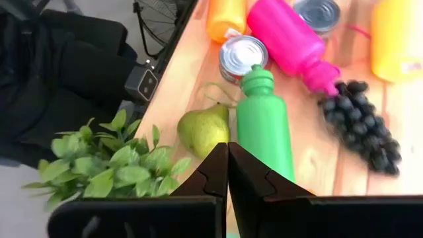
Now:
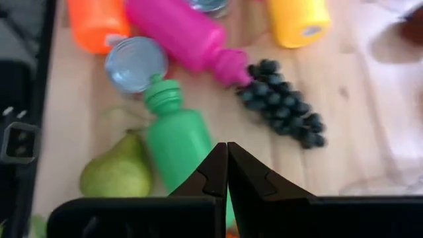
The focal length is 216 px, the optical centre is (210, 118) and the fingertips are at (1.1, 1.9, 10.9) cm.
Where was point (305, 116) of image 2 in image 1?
[382, 141]
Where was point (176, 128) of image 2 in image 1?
[264, 105]
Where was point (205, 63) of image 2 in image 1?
[300, 69]
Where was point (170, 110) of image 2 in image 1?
[263, 92]
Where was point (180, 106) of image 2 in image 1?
[270, 93]
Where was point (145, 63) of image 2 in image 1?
[250, 55]
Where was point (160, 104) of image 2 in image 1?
[255, 86]
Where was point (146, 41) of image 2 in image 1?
[255, 40]
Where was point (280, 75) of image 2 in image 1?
[367, 99]
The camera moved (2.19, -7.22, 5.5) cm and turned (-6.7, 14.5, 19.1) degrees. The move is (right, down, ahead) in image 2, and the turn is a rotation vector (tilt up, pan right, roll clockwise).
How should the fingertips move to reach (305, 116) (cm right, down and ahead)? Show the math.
In image 1: (382, 141)
Lens distortion: small
Corrected for the turn = (382, 141) rotated by (6.7, -14.5, -19.1) degrees = (303, 73)
Disparity in y = 73 - 116 = -43 px
Pixels from centre = 73 - 118 = -45 px
Depth = (focal length * move down - pixels from centre * move ahead) / disparity = (216 * (-7.22) - (-45) * 5.5) / (-43) = (-1559.52 - (-247.5)) / (-43) = -1312.02 / (-43) = 30.5 cm
Right of the camera = (x - centre x) * depth / focal length = (305 - 210) * 30.5 / 216 = 13.4 cm
Down from the camera = (y - centre y) * depth / focal length = (116 - 118) * 30.5 / 216 = -0.3 cm
From the fingertips = (right, down, depth) - fingertips = (13.4, -0.3, 30.5) - (1.1, 1.9, 10.9) = (12.3, -2.2, 19.6) cm
Between the fingers? no
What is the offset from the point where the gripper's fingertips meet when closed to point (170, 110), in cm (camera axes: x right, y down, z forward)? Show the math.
In image 1: (263, 92)
Lens distortion: small
Corrected for the turn = (263, 92) rotated by (6.7, -14.5, -19.1) degrees = (193, 60)
Disparity in y = 60 - 110 = -50 px
Pixels from centre = 60 - 118 = -58 px
Depth = (focal length * move down - pixels from centre * move ahead) / disparity = (216 * (-7.22) - (-58) * 5.5) / (-50) = (-1559.52 - (-319)) / (-50) = -1240.52 / (-50) = 24.8 cm
Right of the camera = (x - centre x) * depth / focal length = (170 - 210) * 24.8 / 216 = -4.6 cm
Down from the camera = (y - centre y) * depth / focal length = (110 - 118) * 24.8 / 216 = -0.9 cm
From the fingertips = (right, down, depth) - fingertips = (-4.6, -0.9, 24.8) - (1.1, 1.9, 10.9) = (-5.7, -2.8, 13.9) cm
Between the fingers? no
